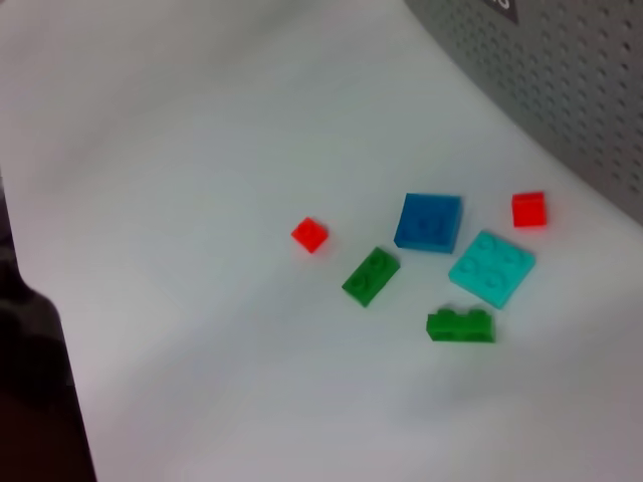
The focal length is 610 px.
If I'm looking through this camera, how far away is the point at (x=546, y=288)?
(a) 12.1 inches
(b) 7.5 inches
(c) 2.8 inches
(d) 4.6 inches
a
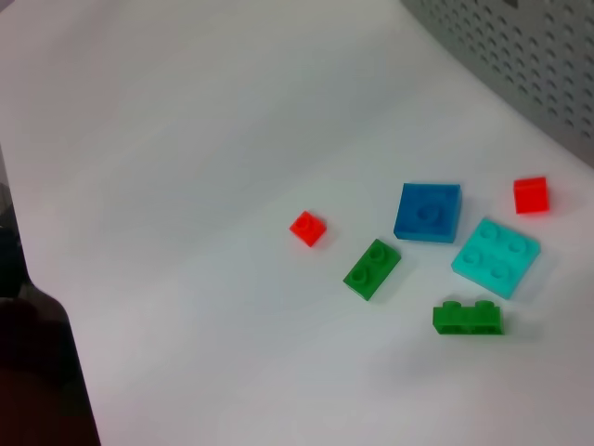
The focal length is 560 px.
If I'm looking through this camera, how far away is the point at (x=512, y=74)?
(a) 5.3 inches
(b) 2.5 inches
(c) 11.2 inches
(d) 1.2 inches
c
